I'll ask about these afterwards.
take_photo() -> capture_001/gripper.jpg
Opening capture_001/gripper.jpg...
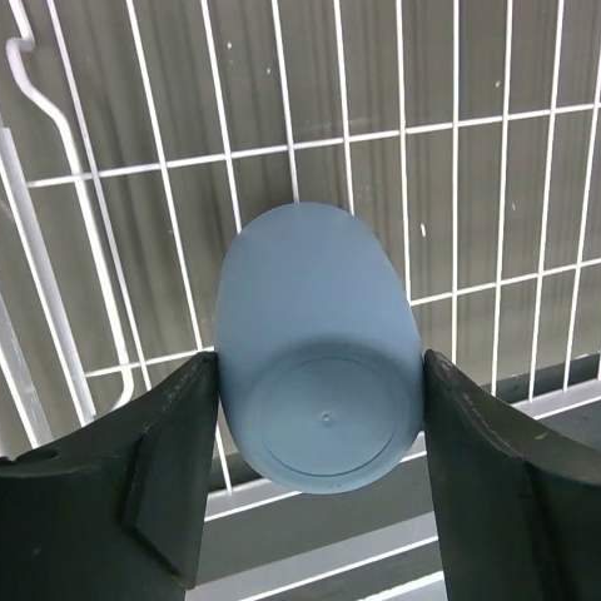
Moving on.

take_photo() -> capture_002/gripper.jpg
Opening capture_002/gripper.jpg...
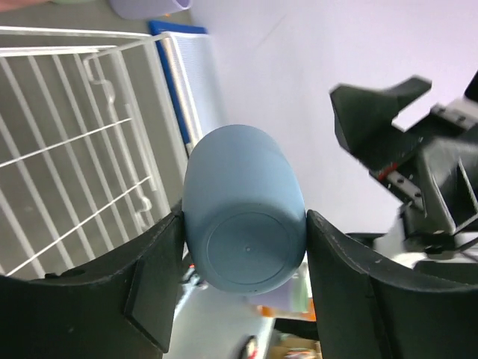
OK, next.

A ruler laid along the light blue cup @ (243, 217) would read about 3.8 in.
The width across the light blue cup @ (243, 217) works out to 2.2 in.
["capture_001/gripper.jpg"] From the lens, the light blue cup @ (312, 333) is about 4.8 in away.
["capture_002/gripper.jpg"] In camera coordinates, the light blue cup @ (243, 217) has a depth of 4.7 in.
